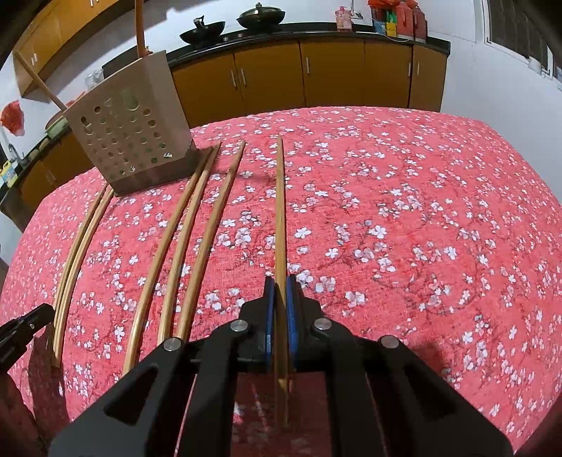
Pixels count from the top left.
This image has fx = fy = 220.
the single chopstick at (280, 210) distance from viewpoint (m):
0.171
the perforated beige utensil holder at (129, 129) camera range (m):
0.169
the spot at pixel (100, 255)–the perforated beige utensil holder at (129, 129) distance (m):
0.135
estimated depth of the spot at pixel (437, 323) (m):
0.099
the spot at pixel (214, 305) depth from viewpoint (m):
0.129
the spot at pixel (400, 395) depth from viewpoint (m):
0.042
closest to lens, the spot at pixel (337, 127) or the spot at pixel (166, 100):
spot at pixel (166, 100)
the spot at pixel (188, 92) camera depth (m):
1.043
